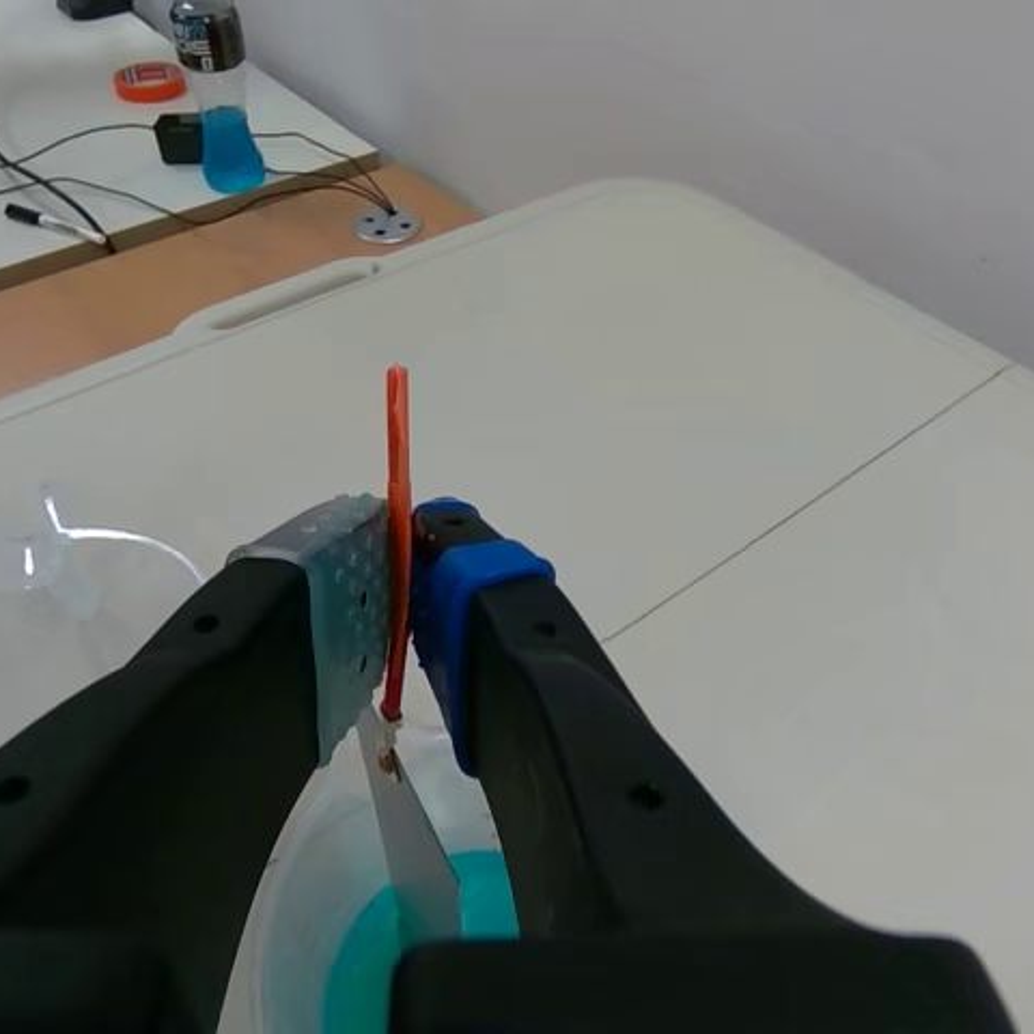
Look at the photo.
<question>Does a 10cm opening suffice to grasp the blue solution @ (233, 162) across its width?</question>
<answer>yep</answer>
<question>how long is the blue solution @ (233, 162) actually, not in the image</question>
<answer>8.6cm</answer>
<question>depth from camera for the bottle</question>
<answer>81.9cm</answer>
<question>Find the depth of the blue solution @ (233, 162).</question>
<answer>92.5cm</answer>
